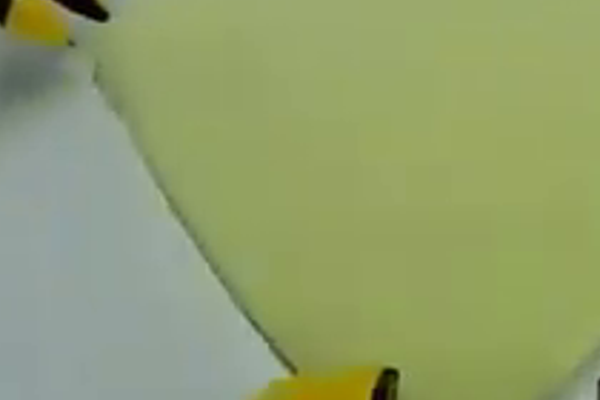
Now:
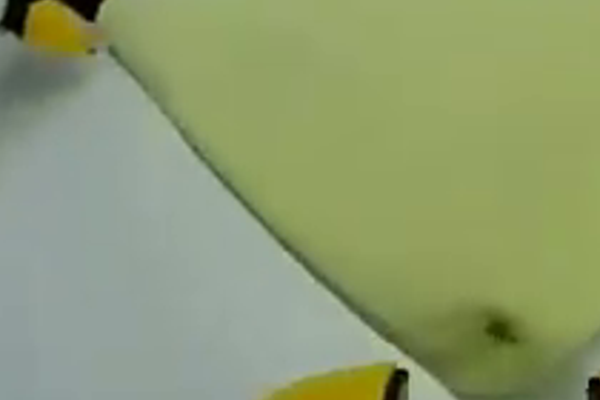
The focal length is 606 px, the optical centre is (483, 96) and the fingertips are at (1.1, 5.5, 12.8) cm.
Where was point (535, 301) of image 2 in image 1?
[457, 393]
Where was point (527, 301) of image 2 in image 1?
[448, 394]
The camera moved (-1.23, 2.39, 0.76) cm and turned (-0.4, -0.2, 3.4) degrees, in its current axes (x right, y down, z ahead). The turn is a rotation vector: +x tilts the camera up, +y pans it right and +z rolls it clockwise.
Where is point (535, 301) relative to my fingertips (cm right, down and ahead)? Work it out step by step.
Same point in image 1: (457, 393)
Lens distortion: too large to triangulate
Depth ≈ 13.6 cm
Right of the camera ≈ 1.2 cm
Down from the camera ≈ 4.8 cm
Offset = (right, down, depth) - fingertips = (1.2, 4.8, 13.6) - (1.1, 5.5, 12.8) = (0.1, -0.7, 0.8) cm
Would the fingertips close on that exact spot? maybe
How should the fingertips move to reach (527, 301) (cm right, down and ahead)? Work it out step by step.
Same point in image 1: (448, 394)
Lens distortion: too large to triangulate
Depth ≈ 13.6 cm
Right of the camera ≈ 1.0 cm
Down from the camera ≈ 4.8 cm
Offset = (right, down, depth) - fingertips = (1.0, 4.8, 13.6) - (1.1, 5.5, 12.8) = (-0.1, -0.7, 0.8) cm
Would the fingertips close on that exact spot? maybe
